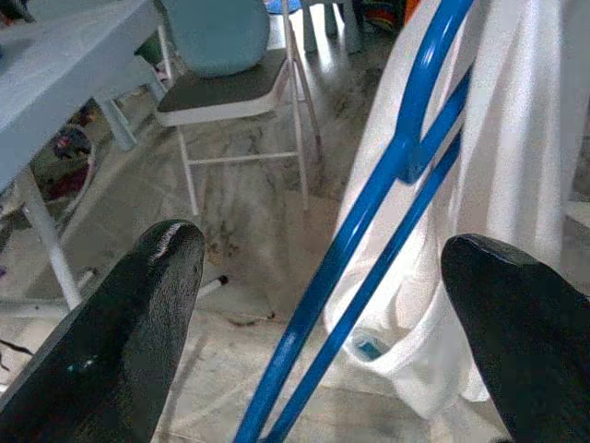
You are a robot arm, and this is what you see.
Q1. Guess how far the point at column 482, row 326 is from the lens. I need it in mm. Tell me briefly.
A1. Somewhere near 85 mm.

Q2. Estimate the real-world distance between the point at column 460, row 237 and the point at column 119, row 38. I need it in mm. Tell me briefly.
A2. Estimated: 591 mm.

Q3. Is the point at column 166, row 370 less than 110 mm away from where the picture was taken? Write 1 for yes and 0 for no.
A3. 1

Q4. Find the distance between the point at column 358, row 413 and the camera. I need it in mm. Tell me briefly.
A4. I'd estimate 803 mm.

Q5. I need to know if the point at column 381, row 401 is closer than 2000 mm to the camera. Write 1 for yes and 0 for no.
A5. 1

